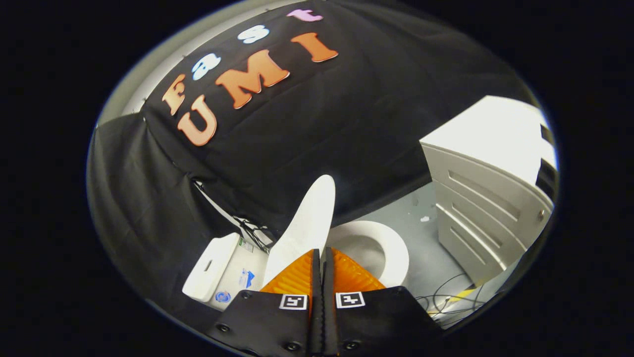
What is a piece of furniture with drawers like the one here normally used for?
Storing things

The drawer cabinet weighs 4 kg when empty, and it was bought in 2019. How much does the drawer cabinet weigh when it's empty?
4 kg

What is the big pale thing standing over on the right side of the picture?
It is a white cabinet with drawers.

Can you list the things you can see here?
I can see a toilet with its lid up, a white drawer cabinet, a white box-like container, colorful letters on a black cloth, some cables and an orange and black gripper.

How far away from the viewer does the surface at (288,287) sit in mm? Just the number.
81

